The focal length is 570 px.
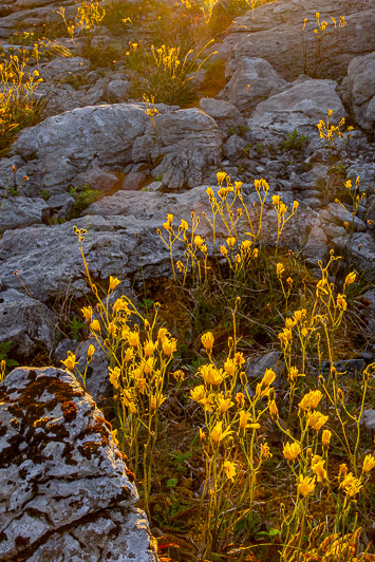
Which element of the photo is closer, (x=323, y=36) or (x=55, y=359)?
(x=55, y=359)

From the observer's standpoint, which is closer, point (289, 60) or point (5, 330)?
point (5, 330)

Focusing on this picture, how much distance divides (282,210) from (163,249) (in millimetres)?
1013

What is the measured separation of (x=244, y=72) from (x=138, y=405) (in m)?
5.41

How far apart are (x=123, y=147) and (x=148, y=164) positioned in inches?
15.2

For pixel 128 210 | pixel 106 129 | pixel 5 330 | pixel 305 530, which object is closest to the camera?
pixel 305 530

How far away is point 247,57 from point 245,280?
465 cm

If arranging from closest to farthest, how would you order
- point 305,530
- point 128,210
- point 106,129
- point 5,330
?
point 305,530, point 5,330, point 128,210, point 106,129

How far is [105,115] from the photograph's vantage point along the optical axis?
6404 mm

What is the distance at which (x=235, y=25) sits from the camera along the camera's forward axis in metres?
9.05

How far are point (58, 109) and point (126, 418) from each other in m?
5.46

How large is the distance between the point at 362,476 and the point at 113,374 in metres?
1.36

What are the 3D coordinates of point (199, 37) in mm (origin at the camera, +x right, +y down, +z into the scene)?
(195, -4476, 9760)

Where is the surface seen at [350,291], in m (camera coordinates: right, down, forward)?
(1.25, 0.05, 4.40)

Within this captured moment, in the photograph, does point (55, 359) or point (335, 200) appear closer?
point (55, 359)

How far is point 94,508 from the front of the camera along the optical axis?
90.1 inches

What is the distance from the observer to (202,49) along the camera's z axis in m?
9.13

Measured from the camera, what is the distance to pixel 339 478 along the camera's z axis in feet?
10.4

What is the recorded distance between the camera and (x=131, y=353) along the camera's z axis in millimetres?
3321

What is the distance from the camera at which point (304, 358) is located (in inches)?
142

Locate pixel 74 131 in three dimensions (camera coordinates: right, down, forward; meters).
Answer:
(-1.28, -1.70, 6.29)

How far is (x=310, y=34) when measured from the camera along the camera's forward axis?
25.8 feet

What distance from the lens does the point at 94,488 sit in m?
2.33
